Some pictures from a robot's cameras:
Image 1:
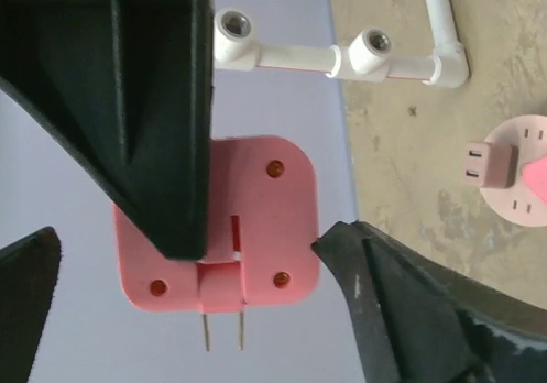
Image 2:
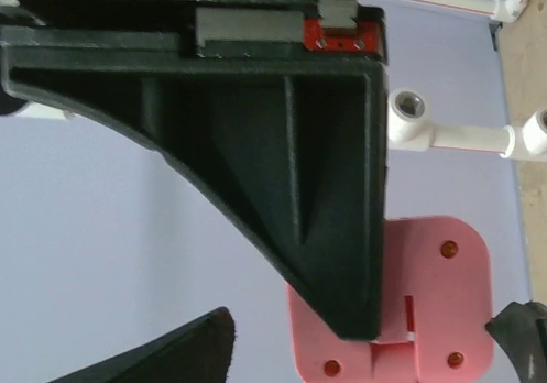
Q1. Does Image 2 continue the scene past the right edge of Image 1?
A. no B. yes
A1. A

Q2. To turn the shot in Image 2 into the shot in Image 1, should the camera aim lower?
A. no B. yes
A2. B

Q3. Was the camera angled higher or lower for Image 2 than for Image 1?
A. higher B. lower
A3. A

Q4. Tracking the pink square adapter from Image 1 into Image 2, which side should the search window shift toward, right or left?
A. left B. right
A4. B

